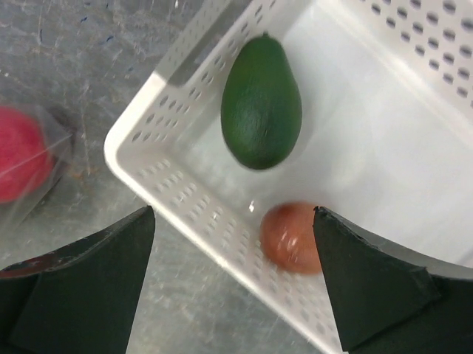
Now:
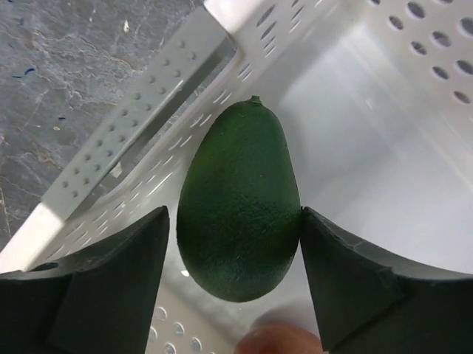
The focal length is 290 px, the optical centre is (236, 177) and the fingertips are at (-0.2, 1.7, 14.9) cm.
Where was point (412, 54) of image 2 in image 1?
[373, 15]
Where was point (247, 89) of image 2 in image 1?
[259, 32]
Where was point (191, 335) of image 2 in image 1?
[215, 205]
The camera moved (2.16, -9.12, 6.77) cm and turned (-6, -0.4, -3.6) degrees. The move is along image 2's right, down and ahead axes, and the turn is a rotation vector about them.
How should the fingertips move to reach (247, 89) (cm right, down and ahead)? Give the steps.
In image 1: (259, 32)
Lens distortion: small
Without the rotation = (259, 32) rotated by (6, 0.4, 3.6) degrees = (273, -6)
Shift in y = -6 - 89 = -95 px
Pixels from centre = -6 - 177 = -183 px
Depth = (focal length * move down - pixels from centre * move ahead) / shift = (290 * (-9.12) - (-183) * 6.77) / (-95) = (-2644.8 - (-1238.91)) / (-95) = -1405.89 / (-95) = 14.8 cm
Right of the camera = (x - centre x) * depth / focal length = (247 - 236) * 14.8 / 290 = 0.6 cm
Down from the camera = (y - centre y) * depth / focal length = (89 - 177) * 14.8 / 290 = -4.5 cm
Offset = (right, down, depth) - fingertips = (0.6, -4.5, 14.8) - (-0.2, 1.7, 14.9) = (0.8, -6.2, -0.1) cm
Between the fingers? no
